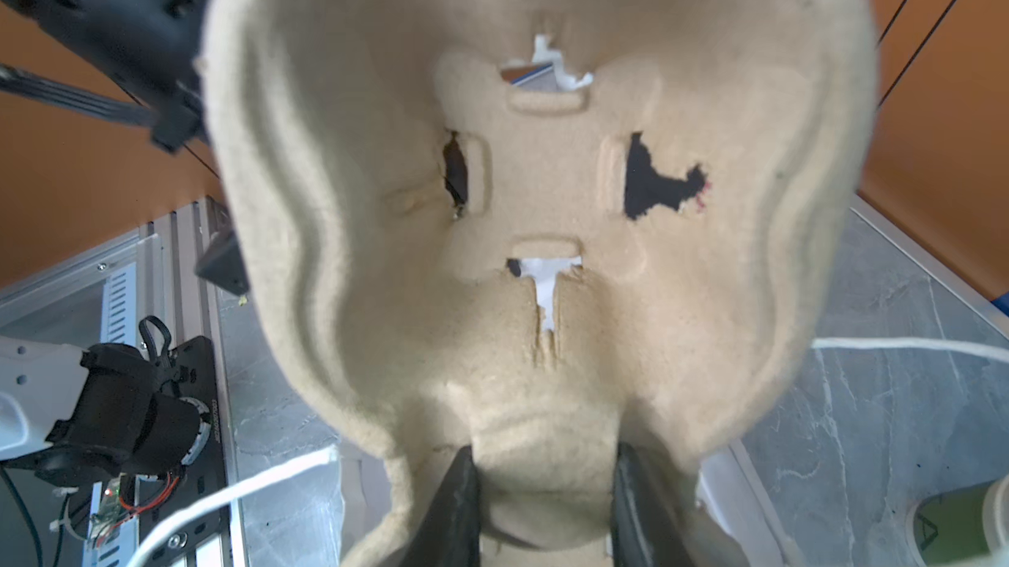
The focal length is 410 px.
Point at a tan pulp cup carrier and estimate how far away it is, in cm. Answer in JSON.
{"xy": [546, 162], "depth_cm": 10.5}
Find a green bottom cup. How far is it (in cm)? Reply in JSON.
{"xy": [990, 524], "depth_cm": 25.3}
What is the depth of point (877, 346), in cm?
40.6
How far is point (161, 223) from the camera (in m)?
0.567
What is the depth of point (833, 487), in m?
0.351
